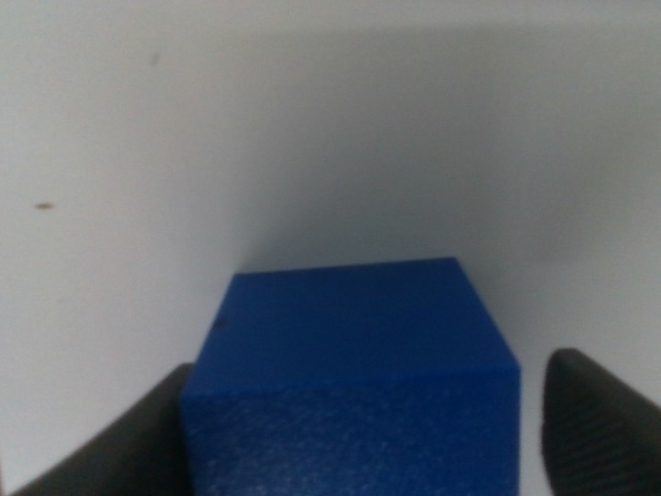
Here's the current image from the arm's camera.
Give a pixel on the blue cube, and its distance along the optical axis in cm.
(353, 379), 8.4cm
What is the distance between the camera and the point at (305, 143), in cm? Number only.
13.2
